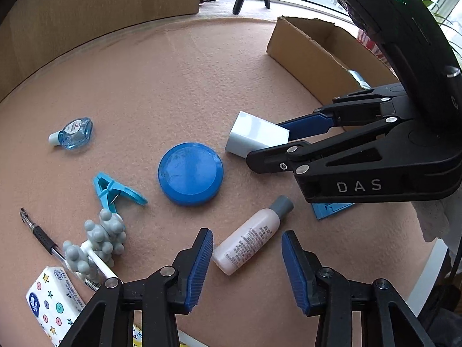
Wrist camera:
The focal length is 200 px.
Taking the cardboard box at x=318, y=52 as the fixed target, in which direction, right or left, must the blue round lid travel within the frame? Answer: right
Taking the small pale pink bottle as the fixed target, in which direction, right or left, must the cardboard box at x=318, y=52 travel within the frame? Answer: left
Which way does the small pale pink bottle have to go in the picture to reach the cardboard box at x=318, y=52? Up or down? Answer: up
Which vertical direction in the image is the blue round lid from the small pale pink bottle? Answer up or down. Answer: up
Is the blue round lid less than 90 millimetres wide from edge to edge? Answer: yes
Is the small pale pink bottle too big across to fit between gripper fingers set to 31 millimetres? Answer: no
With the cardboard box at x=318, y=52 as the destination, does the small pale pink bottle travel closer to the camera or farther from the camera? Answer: farther
